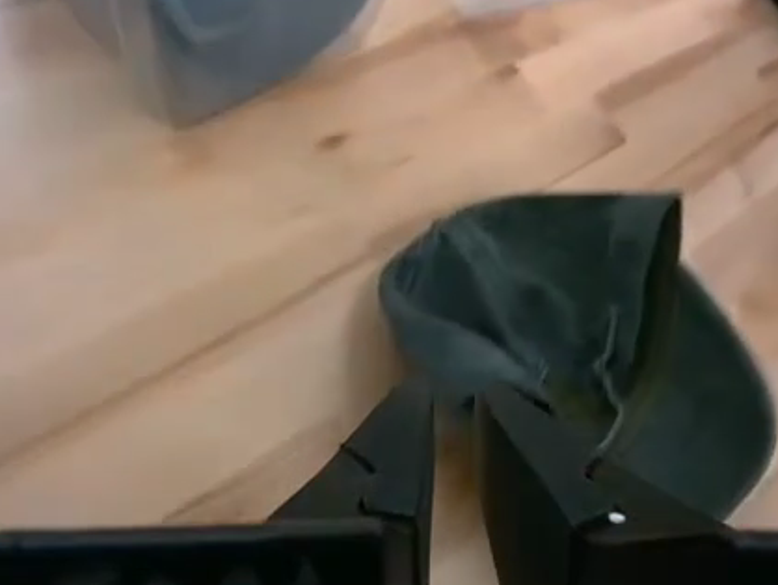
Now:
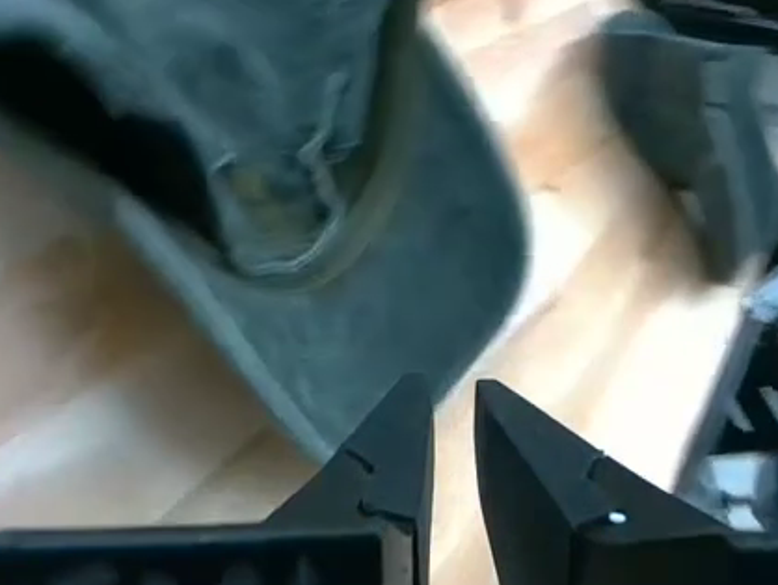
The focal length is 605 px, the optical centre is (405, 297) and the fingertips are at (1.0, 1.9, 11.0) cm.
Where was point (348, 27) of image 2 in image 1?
[623, 273]
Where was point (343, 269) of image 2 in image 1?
[625, 445]
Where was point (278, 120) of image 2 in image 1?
[573, 338]
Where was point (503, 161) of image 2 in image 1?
[746, 357]
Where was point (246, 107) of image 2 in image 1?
[552, 328]
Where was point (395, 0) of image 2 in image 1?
[657, 255]
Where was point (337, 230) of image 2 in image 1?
[618, 416]
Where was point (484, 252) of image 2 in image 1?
[735, 424]
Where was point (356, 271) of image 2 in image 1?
[634, 445]
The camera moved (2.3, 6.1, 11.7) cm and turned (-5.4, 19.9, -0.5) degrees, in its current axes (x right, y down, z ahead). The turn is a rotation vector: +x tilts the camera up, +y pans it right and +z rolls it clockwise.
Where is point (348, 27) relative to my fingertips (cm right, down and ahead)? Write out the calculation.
Match in image 1: (623, 273)
Lens distortion: small
Corrected for the turn = (623, 273) rotated by (5.4, -19.9, 0.5) degrees = (405, 219)
Disparity in y = 219 - 27 = 192 px
Pixels from centre = 219 - 297 = -78 px
Depth = (focal length × move down - pixels from centre × move ahead) / disparity = (605 × 6.1 - (-78) × 11.7) / 192 = (3690.5 - (-912.6)) / 192 = 4603.1 / 192 = 24.0 cm
Right of the camera = (x - centre x) × depth / focal length = (348 - 405) × 24.0 / 605 = -2.3 cm
Down from the camera = (y - centre y) × depth / focal length = (27 - 297) × 24.0 / 605 = -10.7 cm
From the fingertips = (right, down, depth) - fingertips = (-2.3, -10.7, 24.0) - (1.0, 1.9, 11.0) = (-3.3, -12.6, 13.0) cm
Would closing now pinch that exact spot? no
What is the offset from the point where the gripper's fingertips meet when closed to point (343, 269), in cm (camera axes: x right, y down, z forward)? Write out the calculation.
Match in image 1: (625, 445)
Lens distortion: small
Corrected for the turn = (625, 445) rotated by (5.4, -19.9, 0.5) degrees = (403, 379)
Disparity in y = 379 - 269 = 110 px
Pixels from centre = 379 - 297 = 82 px
Depth = (focal length × move down - pixels from centre × move ahead) / disparity = (605 × 6.1 - 82 × 11.7) / 110 = (3690.5 - 959.4) / 110 = 2731.1 / 110 = 24.8 cm
Right of the camera = (x - centre x) × depth / focal length = (343 - 405) × 24.8 / 605 = -2.5 cm
Down from the camera = (y - centre y) × depth / focal length = (269 - 297) × 24.8 / 605 = -1.1 cm
From the fingertips = (right, down, depth) - fingertips = (-2.5, -1.1, 24.8) - (1.0, 1.9, 11.0) = (-3.5, -3.0, 13.8) cm
Would closing now pinch that exact spot? no
